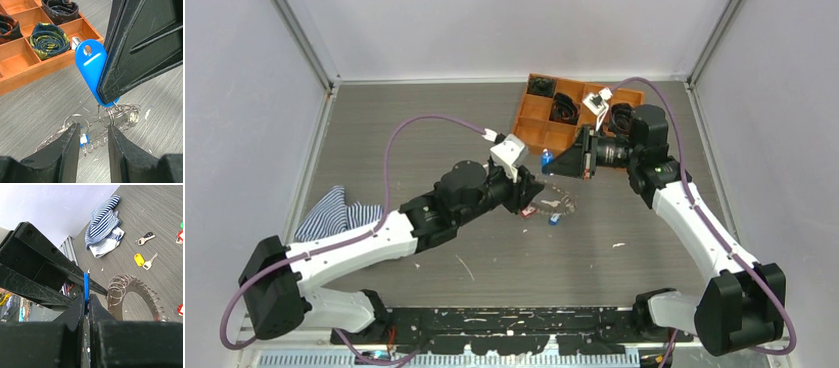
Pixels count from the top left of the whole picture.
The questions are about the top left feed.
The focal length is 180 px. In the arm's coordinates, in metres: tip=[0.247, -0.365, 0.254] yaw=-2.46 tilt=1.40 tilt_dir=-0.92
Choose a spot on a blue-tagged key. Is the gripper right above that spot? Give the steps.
Blue-tagged key: pixel (91, 69)
Spot straight below the gripper: (93, 127)
Gap right in the image ≈ -0.009 m
Gap up in the image ≈ 0.018 m
Image right, in the arm's axes = (cos(yaw), sin(yaw)) = (cos(-2.46), sin(-2.46)) = (-0.777, -0.630)
Image up, in the arm's axes = (-sin(yaw), cos(yaw)) = (0.630, -0.777)
Move = gap right × image right + gap up × image up = -0.009 × (-0.777, -0.630) + 0.018 × (0.630, -0.777) = (0.018, -0.008) m
New position = tip + move = (0.247, -0.365) + (0.018, -0.008) = (0.265, -0.373) m
Length of the move = √(0.018² + (-0.008)²) = 0.01970 m
Lined up (within 0.02 m)? 0.01970 < 0.02, so yes
